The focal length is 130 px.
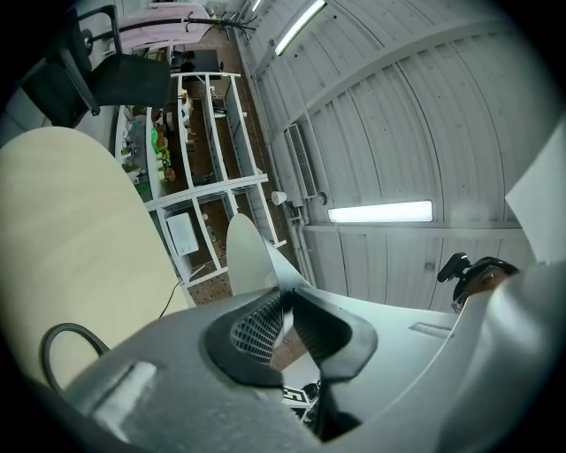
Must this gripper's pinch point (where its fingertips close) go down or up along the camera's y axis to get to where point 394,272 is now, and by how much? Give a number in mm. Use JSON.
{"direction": "down", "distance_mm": 606}

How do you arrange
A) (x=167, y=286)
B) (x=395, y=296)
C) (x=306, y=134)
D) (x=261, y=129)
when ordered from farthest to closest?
1. (x=261, y=129)
2. (x=306, y=134)
3. (x=395, y=296)
4. (x=167, y=286)

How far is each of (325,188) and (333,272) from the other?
162.5 cm

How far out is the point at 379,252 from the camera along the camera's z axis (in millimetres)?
1590

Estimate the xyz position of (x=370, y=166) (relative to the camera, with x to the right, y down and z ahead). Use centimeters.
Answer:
(105.2, -69.5, 139.6)

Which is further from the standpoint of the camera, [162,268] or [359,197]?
[359,197]

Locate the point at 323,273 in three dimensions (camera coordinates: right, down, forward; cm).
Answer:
(85.8, 110.1, 275.2)

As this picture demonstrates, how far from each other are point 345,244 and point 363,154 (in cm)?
138.1

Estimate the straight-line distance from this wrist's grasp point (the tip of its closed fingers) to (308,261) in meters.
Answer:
2.46

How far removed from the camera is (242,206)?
2172mm

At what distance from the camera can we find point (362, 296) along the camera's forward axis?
2.01 m

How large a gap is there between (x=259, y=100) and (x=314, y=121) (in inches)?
62.32

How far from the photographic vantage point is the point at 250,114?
2268 mm

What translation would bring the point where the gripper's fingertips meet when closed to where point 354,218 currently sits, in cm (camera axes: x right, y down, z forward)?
(79.5, -11.6, 131.4)

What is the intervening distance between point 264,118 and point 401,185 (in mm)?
2713

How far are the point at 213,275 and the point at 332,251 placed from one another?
1969mm

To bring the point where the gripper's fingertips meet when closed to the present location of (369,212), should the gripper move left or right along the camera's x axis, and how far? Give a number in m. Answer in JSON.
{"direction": "right", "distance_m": 0.885}

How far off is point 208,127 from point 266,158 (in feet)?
3.90

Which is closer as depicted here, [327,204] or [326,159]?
[326,159]

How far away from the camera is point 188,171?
1.26 m

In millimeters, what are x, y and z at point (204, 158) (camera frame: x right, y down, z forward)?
(-1286, -1054, 1861)

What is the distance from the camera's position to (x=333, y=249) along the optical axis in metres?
2.32

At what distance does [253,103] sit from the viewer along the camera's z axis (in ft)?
7.54

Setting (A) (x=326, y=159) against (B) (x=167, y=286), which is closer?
(B) (x=167, y=286)

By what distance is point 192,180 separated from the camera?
1.30 meters

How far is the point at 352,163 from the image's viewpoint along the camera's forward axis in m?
1.58

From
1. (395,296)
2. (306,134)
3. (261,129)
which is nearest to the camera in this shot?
(395,296)
